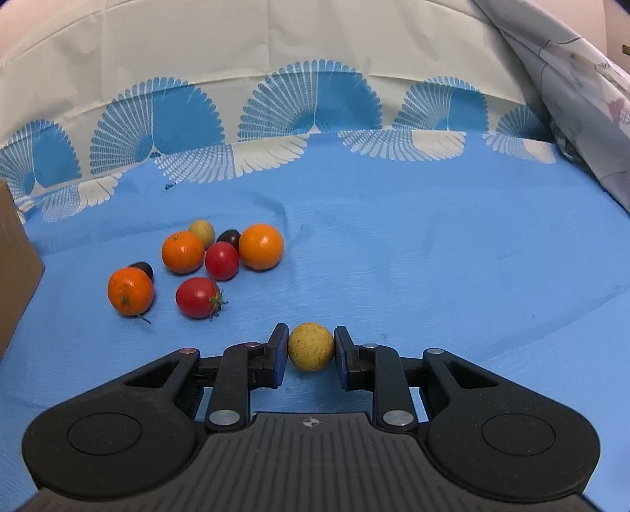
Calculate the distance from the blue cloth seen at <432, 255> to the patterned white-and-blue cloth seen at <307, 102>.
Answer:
It comes to 38.1 centimeters.
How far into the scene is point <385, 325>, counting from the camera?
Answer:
Roughly 18.7 centimeters.
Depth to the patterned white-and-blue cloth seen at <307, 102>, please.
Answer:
The camera is 47.4 centimeters from the patterned white-and-blue cloth seen at <307, 102>.
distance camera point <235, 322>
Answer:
Roughly 19.7 centimeters from the viewpoint.
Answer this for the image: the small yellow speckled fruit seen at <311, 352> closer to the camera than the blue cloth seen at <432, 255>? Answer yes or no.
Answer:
Yes
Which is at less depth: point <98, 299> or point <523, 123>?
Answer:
It looks like point <98, 299> is nearer.
